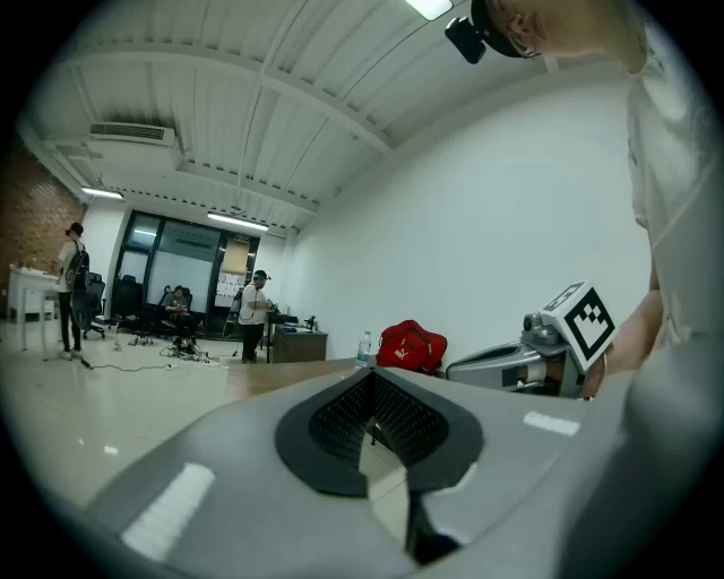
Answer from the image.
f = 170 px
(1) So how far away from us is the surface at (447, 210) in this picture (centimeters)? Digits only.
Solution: 98.4
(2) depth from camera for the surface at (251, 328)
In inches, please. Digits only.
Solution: 90.6
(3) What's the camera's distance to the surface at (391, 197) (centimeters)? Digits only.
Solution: 141.2
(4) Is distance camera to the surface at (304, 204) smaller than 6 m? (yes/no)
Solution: yes
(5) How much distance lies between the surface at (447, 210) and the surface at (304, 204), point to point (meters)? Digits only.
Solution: 2.506
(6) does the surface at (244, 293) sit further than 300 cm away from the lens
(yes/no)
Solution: no
